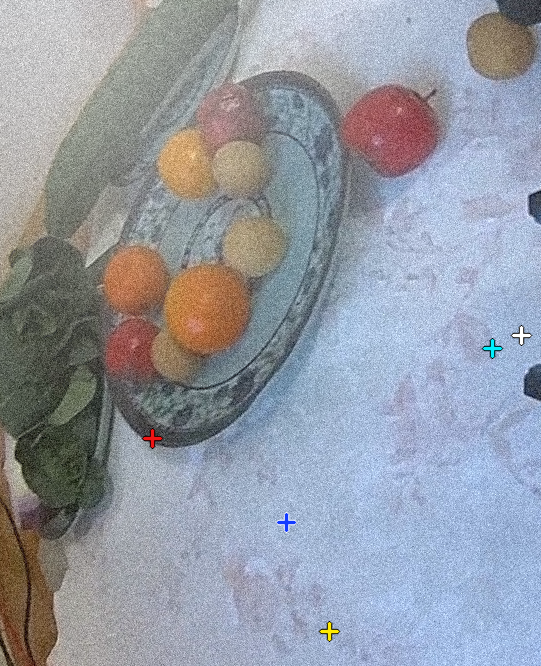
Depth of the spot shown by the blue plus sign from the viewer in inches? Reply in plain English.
Maybe 7.4 in.
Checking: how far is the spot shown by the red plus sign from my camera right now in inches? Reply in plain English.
That's 9.0 in.
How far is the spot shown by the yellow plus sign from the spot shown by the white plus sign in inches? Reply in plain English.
Close to 4.6 in.
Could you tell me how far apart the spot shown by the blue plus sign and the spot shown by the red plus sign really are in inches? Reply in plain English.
Estimated: 2.9 in.
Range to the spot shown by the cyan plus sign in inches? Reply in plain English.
Looks like 5.7 in.
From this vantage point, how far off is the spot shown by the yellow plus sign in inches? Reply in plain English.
It's roughly 6.4 in from the lens.
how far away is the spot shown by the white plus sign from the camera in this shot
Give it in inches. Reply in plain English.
It's roughly 5.5 in from the lens.
